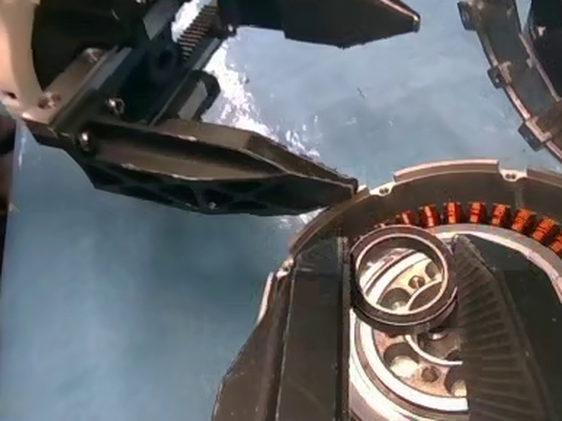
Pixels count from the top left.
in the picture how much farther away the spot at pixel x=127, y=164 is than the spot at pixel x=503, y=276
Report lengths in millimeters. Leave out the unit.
78
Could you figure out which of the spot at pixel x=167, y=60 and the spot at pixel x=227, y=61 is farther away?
spot at pixel x=227, y=61
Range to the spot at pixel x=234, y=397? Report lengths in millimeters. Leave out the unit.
65
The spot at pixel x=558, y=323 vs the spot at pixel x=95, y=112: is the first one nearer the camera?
Yes.
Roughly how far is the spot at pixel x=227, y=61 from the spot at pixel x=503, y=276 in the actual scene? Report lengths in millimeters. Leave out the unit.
237
